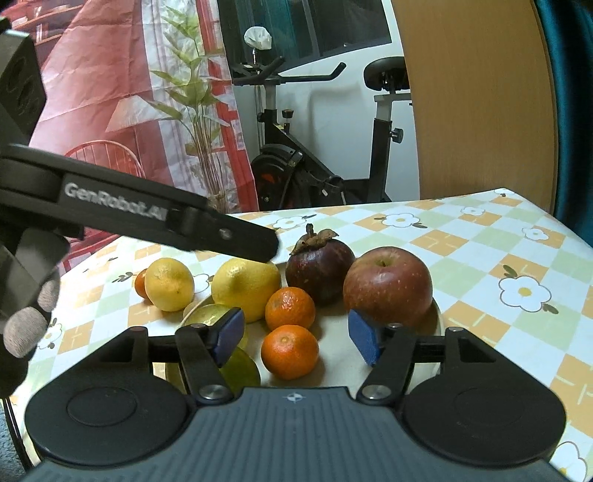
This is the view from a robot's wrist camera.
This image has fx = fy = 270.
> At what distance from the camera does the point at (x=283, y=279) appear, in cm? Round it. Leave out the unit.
27
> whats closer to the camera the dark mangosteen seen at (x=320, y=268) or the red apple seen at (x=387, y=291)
red apple
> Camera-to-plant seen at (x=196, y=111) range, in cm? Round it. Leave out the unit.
103
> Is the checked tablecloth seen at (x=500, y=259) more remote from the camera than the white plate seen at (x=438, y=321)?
yes
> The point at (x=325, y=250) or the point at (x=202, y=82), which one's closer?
point at (x=325, y=250)
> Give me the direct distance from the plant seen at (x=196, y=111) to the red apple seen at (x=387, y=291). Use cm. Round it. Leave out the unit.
115
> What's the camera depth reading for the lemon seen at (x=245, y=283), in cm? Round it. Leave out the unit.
21
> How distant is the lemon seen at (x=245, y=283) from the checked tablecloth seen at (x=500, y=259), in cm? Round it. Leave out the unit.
26
